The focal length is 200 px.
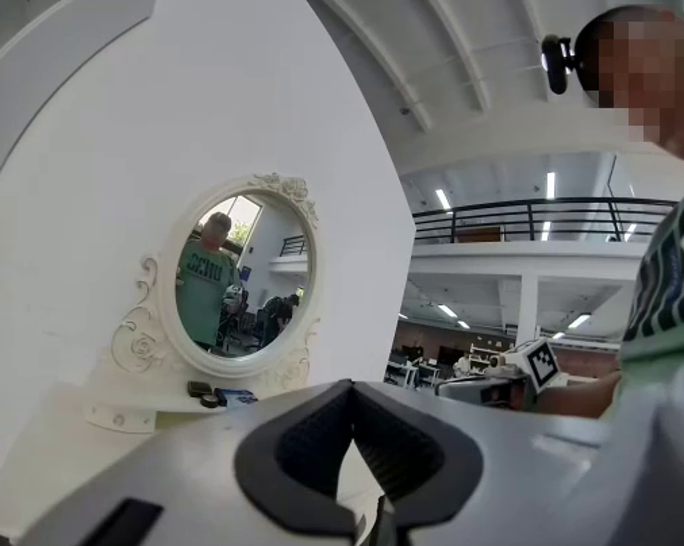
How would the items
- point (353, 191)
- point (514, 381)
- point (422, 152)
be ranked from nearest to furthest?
point (514, 381)
point (353, 191)
point (422, 152)

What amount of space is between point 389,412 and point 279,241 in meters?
0.74

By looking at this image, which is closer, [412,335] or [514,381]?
[514,381]

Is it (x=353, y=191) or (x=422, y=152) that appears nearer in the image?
(x=353, y=191)

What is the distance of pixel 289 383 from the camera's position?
711 millimetres

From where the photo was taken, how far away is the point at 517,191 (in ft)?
12.76

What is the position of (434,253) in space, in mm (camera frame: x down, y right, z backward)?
(-345, 1582, -3307)

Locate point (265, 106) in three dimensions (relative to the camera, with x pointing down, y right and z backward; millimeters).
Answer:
(-634, -289, -629)

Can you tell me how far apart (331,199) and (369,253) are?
35.6 cm

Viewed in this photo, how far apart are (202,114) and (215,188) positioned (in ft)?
0.91

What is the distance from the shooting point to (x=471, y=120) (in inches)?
144.69

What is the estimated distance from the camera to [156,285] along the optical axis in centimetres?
42.4

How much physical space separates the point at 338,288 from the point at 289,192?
0.45 meters

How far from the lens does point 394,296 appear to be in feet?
4.28

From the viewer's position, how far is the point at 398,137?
15.560 ft

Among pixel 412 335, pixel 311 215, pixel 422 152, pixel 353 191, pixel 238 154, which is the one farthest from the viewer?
pixel 412 335

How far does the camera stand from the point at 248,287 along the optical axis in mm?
658

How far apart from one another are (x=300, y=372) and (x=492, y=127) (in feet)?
19.08

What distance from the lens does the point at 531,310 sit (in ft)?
6.59

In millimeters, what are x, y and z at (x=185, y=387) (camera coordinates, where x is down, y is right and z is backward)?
(329, -458, -461)

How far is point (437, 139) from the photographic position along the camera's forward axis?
13.791 ft

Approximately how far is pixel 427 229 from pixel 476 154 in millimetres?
2230

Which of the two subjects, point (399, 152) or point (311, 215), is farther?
point (399, 152)
